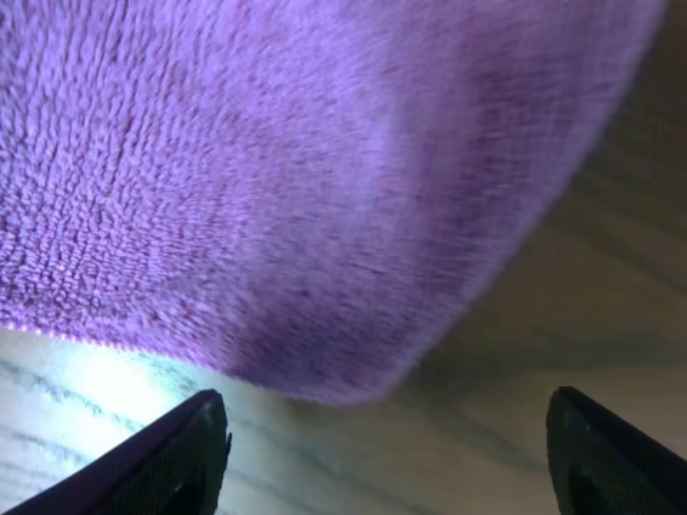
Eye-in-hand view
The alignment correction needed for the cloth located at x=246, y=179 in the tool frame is 0.03 m left and 0.04 m up.
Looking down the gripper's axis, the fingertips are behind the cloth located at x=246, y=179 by 0.05 m.
